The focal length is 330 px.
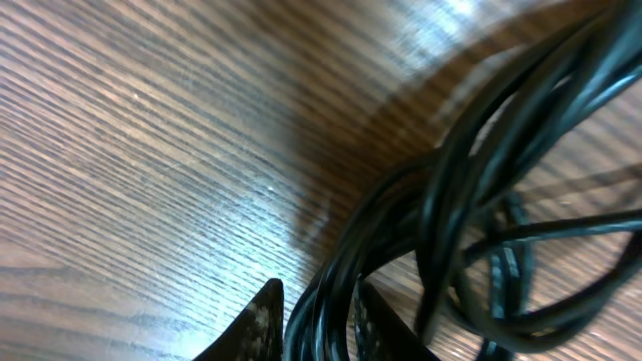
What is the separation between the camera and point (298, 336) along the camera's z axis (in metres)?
0.11

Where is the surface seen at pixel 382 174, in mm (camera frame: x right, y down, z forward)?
(18, -2, 98)

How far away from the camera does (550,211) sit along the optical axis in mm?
99

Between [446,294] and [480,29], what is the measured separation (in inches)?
2.78

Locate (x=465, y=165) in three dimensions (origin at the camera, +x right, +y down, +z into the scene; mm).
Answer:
(36, -4, 81)

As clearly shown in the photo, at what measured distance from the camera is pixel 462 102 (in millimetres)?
89

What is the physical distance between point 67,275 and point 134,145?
63mm

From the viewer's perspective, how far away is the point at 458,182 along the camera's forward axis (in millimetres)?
81

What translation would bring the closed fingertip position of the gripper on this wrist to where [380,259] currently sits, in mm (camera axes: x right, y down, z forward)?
(19, -9, 7)

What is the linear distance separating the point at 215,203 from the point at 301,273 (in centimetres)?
3.8

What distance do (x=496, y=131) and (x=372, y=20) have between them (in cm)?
4.2

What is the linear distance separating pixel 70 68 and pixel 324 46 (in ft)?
0.24

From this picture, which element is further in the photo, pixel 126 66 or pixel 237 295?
pixel 237 295

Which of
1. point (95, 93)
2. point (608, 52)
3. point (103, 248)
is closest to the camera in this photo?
point (608, 52)

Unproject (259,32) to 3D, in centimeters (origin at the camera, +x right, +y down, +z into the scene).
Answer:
(-1.6, -3.9, 8.5)

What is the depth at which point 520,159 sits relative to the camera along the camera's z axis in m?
0.08

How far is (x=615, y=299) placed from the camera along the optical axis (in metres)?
0.11

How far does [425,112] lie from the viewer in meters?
0.09

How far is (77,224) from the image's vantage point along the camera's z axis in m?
0.11

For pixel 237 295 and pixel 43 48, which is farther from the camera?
pixel 237 295

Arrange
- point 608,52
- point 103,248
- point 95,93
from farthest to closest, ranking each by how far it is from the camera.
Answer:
point 103,248 → point 95,93 → point 608,52

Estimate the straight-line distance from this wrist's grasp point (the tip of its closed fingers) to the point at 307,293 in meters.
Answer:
0.02

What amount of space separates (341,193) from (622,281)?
0.09 metres

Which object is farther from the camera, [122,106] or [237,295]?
[237,295]

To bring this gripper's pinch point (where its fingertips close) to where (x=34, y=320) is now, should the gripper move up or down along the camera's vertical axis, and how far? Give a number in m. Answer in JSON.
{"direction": "down", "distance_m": 0.022}

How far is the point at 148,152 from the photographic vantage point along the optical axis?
100 millimetres

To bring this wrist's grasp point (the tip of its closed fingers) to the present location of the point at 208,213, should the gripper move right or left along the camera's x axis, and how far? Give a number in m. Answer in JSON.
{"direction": "left", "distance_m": 0.036}
